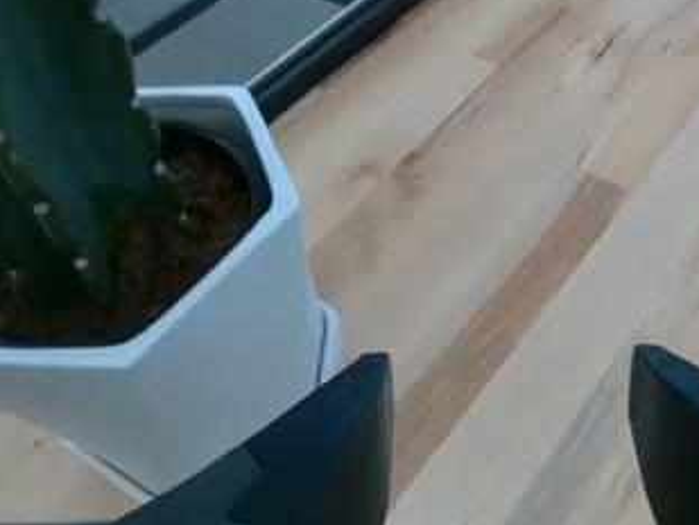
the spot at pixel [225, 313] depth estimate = 249 mm
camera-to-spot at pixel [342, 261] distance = 420 mm
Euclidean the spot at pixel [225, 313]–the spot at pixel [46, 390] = 60 mm
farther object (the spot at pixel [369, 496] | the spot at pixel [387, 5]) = the spot at pixel [387, 5]
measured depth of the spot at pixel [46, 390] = 246 mm
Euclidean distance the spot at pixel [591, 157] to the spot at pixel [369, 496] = 395 mm
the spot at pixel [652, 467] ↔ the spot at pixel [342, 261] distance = 332 mm
